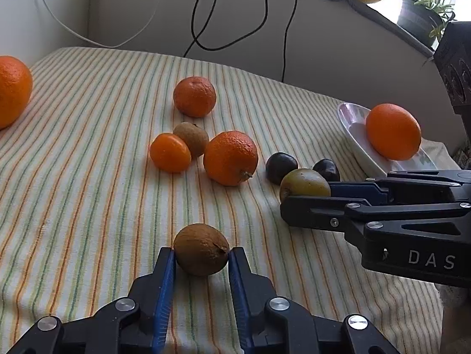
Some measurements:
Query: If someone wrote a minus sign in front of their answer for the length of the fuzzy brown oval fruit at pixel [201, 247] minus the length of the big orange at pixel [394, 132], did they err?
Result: No
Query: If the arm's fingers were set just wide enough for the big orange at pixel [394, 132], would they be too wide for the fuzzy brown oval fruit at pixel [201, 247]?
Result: Yes
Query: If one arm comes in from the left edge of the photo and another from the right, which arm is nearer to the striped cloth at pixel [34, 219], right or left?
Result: Left
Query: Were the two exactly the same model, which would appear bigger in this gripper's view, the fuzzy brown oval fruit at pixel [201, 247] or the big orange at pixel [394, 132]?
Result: The fuzzy brown oval fruit
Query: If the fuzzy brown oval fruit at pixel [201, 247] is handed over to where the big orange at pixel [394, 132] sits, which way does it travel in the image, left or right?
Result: Right
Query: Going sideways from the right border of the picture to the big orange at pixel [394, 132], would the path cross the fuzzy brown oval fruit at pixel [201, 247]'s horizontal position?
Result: No
